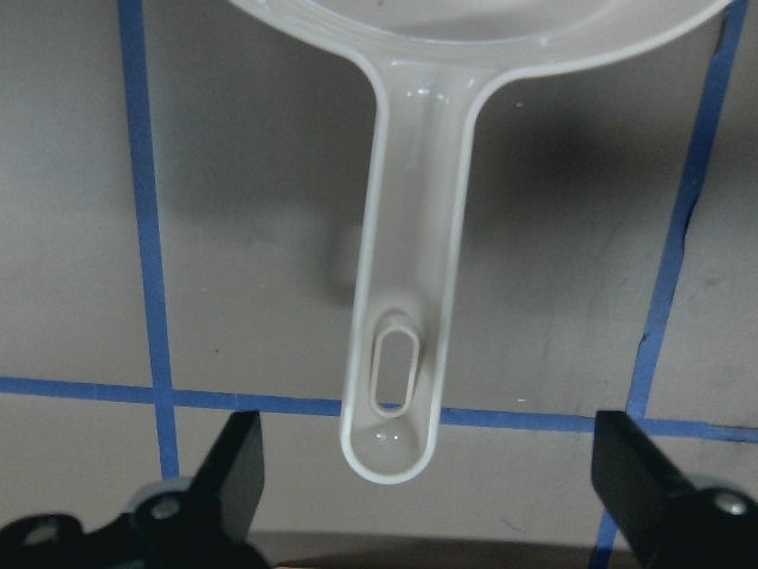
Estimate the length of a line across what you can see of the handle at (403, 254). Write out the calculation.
Real span ≈ 15.3 cm
Endpoints: (373, 480), (430, 65)
Apparent span = √((430 - 373)² + (480 - 65)²) = 419 px
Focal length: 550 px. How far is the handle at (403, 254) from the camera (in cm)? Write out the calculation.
Distance = focal length × real span / apparent span = 550 × 15.3 / 419 = 20.1 cm
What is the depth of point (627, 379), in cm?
27.1
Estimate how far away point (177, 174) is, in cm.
24.2
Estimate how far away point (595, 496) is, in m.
0.295
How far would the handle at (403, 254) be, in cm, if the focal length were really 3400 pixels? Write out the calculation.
Distance = focal length × real span / apparent span = 3400 × 15.3 / 419 = 124.2 cm
